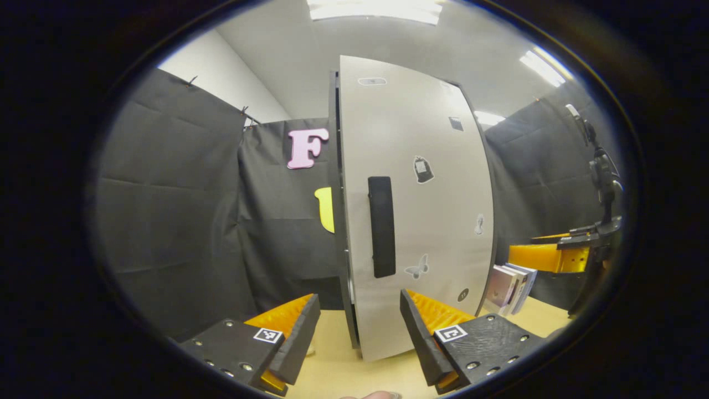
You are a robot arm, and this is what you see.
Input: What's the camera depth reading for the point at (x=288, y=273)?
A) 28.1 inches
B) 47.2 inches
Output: A
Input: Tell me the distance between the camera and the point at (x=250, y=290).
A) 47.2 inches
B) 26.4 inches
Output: B
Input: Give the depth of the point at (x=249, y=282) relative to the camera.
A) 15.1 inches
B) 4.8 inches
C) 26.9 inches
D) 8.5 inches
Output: C
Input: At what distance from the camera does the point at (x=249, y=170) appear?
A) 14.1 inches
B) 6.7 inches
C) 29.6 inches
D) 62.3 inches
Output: C
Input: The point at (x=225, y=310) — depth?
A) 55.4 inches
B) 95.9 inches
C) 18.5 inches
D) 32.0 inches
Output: C
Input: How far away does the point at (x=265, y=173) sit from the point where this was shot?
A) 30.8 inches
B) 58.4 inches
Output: A
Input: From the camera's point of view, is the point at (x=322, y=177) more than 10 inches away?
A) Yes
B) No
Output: A
